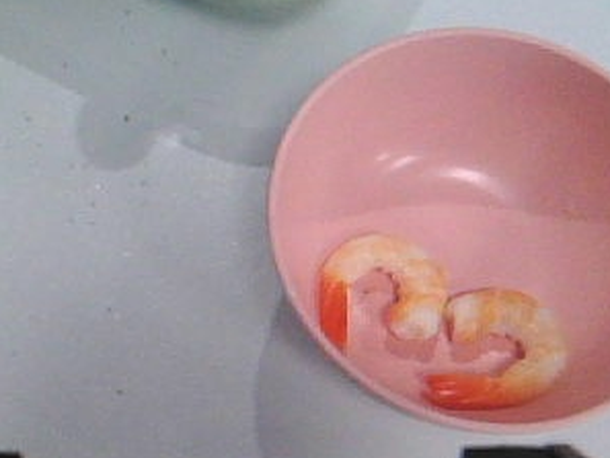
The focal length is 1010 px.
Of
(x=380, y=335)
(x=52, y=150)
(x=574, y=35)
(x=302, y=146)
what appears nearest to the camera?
(x=302, y=146)

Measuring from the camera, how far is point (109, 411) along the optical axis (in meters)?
0.34

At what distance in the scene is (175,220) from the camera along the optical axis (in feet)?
1.22

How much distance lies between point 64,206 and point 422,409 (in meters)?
0.15

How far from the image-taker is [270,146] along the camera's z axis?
1.266 ft

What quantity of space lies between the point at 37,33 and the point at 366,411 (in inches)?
7.58

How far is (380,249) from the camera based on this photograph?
35.6cm

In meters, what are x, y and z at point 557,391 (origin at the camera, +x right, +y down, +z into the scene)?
(0.081, 0.052, 0.334)

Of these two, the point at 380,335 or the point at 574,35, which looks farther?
the point at 574,35

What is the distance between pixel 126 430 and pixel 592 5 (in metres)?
0.25

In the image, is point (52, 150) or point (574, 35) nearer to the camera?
point (52, 150)

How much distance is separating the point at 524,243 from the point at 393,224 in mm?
47

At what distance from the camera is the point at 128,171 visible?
37.5cm

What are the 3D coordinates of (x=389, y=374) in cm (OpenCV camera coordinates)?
(2.8, 4.9, 34.2)

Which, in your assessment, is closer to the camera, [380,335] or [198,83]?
[380,335]

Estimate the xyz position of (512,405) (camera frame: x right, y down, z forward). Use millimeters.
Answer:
(67, 57, 334)

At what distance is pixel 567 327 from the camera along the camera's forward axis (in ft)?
1.15

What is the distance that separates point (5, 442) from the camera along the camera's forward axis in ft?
1.09

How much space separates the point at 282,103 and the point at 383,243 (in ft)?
0.24

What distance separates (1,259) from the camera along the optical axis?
0.36 meters

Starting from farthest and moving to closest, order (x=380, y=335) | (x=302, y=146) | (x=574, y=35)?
(x=574, y=35) > (x=380, y=335) > (x=302, y=146)

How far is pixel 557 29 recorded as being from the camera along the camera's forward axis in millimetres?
418

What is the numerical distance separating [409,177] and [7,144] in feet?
0.49
